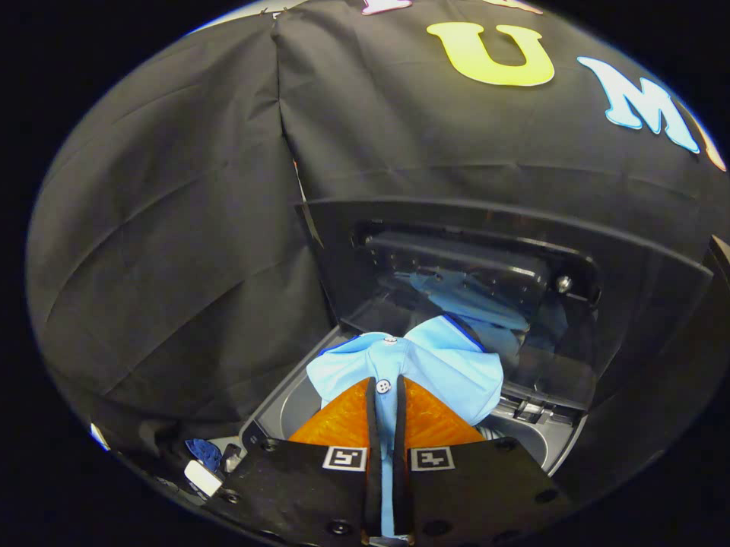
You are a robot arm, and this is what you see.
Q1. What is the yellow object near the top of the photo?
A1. It is a cut-out letter U.

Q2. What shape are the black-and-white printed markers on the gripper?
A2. Roughly square

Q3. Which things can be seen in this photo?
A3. There is a gripper with orange fingers and square markers, a light blue buttoned garment, a dark bin-like container with a raised see-through lid, black fabric, and colourful letters.

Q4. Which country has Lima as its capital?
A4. Lima is the capital of Peru.

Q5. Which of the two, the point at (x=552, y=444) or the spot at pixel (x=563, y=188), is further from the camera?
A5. the spot at pixel (x=563, y=188)

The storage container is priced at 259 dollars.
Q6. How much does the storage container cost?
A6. 259 dollars

